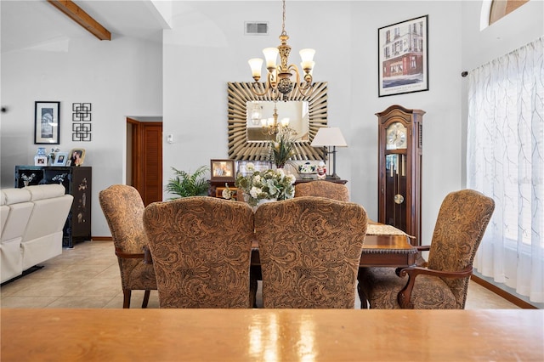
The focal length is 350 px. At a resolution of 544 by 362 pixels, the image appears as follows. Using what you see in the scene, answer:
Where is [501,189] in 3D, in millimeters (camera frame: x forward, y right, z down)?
(3115, 2031, 79)

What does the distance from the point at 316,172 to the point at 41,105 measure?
4509 millimetres

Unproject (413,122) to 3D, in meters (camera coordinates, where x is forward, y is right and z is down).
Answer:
(3.87, 1.56, -0.64)

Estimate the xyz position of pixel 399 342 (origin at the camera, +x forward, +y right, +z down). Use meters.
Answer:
(0.33, 0.12, 0.15)

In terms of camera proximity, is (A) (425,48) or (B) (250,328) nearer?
(B) (250,328)

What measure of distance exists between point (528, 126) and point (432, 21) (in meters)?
2.03

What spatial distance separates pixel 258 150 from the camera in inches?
189

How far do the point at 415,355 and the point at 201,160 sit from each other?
4.68 m

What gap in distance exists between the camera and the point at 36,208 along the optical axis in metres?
3.37

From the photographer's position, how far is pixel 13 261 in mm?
3238

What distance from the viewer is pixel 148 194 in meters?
6.54

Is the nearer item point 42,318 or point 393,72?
point 42,318

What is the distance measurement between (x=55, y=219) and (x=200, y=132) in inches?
79.8

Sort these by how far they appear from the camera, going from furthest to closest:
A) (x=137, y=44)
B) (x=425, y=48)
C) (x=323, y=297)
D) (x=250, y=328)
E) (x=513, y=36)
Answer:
1. (x=137, y=44)
2. (x=425, y=48)
3. (x=513, y=36)
4. (x=323, y=297)
5. (x=250, y=328)

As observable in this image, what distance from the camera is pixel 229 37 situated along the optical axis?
4.81m

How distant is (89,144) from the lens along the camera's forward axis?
5.59m

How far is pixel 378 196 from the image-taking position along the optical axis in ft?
14.2

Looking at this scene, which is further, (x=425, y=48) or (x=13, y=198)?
(x=425, y=48)

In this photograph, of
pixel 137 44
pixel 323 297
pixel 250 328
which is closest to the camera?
pixel 250 328

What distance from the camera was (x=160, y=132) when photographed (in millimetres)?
6625

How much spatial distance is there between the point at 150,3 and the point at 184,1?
2.51 ft

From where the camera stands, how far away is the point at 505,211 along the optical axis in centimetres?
308

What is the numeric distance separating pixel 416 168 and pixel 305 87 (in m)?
1.76
